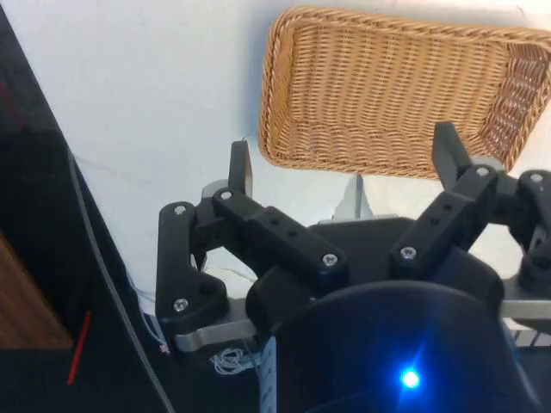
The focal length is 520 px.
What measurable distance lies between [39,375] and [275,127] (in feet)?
4.672

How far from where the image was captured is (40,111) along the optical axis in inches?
56.51

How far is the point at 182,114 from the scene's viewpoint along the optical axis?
642mm

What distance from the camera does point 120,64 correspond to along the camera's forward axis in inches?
23.32

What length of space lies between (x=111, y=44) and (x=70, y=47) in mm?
46

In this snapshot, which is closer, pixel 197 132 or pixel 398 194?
pixel 197 132

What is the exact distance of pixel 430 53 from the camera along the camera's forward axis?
1.861 ft

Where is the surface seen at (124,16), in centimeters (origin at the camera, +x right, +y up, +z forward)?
(-15.9, 20.8, 55.1)

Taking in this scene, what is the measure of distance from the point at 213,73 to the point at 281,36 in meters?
0.126

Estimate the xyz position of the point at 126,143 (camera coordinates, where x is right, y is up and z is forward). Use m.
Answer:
(-0.194, 0.093, 0.677)

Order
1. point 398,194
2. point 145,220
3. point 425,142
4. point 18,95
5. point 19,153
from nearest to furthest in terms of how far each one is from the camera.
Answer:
point 425,142 < point 398,194 < point 145,220 < point 18,95 < point 19,153

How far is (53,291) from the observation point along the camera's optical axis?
1.816m

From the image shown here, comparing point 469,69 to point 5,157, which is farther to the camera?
point 5,157

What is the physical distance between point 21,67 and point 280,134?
39.80 inches

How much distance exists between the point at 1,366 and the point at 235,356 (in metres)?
0.993

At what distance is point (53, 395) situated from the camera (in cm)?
162.1

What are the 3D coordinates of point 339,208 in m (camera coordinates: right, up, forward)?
(0.090, 0.010, 0.750)

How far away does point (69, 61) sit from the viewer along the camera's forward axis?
590 mm

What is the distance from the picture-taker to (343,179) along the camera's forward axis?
71.5 centimetres

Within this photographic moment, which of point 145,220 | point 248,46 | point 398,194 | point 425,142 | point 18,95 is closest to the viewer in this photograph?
point 248,46

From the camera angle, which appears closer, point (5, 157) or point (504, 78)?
point (504, 78)

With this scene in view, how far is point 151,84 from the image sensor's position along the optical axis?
611 mm

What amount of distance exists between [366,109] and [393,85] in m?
0.041
